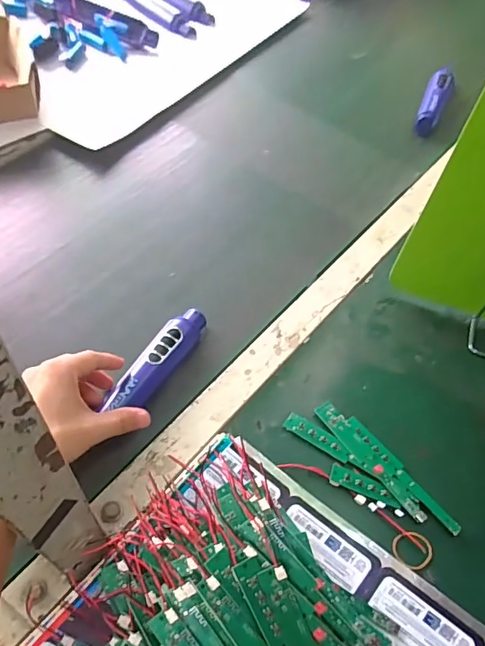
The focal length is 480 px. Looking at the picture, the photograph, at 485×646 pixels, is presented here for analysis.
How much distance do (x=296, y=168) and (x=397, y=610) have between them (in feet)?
1.938

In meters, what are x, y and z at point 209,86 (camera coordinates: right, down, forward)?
(-0.052, -0.338, 0.836)

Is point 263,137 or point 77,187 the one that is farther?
point 263,137

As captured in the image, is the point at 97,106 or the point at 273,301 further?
the point at 97,106

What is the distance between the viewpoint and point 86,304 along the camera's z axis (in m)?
0.542

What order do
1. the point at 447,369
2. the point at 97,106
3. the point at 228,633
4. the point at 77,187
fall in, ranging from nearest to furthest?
the point at 228,633 < the point at 447,369 < the point at 77,187 < the point at 97,106

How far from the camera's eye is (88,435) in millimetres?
362

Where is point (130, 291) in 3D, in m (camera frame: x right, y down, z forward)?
(-0.129, -0.028, 0.564)

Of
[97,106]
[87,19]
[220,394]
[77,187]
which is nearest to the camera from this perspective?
[220,394]

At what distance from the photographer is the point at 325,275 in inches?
23.76

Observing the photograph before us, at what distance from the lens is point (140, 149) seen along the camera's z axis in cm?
72.5

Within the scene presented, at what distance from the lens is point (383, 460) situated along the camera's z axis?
43.6 centimetres

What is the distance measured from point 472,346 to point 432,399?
0.092 m

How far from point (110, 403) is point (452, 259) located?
37.3 cm

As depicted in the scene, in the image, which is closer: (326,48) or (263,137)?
(263,137)

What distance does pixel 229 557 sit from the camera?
310mm

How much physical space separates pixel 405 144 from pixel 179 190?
358mm

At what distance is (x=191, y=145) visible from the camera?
75.3 centimetres

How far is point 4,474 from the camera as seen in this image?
0.186 meters

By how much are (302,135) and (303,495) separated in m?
0.580

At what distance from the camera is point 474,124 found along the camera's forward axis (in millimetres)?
453

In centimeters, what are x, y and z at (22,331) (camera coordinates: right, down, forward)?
(-22.6, 1.4, 49.4)

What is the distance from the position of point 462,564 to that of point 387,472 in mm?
100
